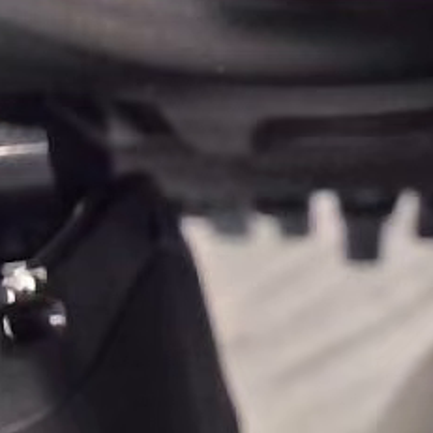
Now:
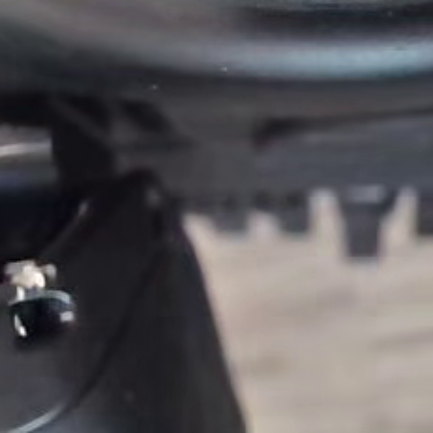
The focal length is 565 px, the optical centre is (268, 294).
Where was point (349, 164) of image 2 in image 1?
on the gripper
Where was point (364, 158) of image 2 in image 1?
on the gripper
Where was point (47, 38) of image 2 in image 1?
on the gripper
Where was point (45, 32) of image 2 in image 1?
on the gripper
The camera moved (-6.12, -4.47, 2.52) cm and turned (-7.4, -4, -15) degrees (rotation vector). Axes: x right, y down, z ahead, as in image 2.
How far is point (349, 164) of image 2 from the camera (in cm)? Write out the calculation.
In image 1: it moves with the camera, so can't triangulate
Estimated depth ≈ 7.2 cm
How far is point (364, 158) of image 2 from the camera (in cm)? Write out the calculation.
In image 1: it moves with the camera, so can't triangulate
Estimated depth ≈ 7.0 cm
